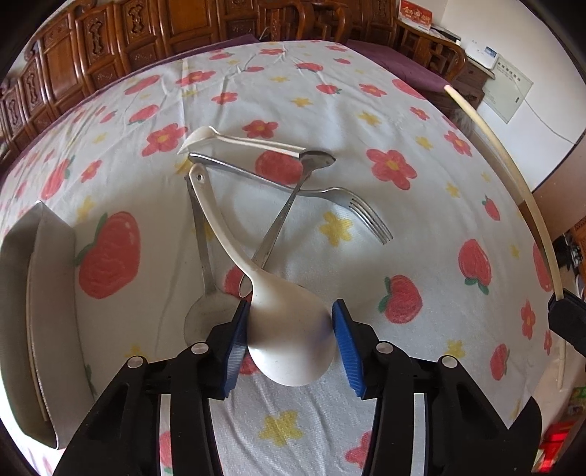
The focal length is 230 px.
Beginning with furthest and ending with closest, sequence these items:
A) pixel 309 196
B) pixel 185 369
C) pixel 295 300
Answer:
pixel 309 196
pixel 295 300
pixel 185 369

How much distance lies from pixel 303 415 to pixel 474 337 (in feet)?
0.489

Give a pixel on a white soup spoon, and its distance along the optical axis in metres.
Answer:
[220, 137], 0.196 metres

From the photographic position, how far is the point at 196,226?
157 mm

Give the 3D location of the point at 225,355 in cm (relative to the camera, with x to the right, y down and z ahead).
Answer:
(-2.6, 4.0, 7.6)

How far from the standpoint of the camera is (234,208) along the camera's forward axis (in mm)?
165

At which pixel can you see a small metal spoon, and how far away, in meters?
(315, 161), 0.181 meters

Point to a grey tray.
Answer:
(22, 293)

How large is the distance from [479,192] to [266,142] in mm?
257

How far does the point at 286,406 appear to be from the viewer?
0.112m

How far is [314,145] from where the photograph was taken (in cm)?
19.9

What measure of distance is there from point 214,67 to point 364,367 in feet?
1.506

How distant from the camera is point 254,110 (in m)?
0.222

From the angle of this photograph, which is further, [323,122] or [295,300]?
[323,122]

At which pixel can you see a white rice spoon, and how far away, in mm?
[289,330], 105 mm

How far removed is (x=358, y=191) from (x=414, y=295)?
0.311 ft

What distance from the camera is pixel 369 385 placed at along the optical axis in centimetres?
6.3

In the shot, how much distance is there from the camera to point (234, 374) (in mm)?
79

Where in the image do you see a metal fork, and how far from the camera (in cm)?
[352,205], 16.8 cm

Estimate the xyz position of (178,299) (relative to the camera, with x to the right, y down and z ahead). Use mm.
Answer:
(-76, 34, 134)

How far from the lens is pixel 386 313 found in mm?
139

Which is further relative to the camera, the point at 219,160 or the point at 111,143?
the point at 111,143
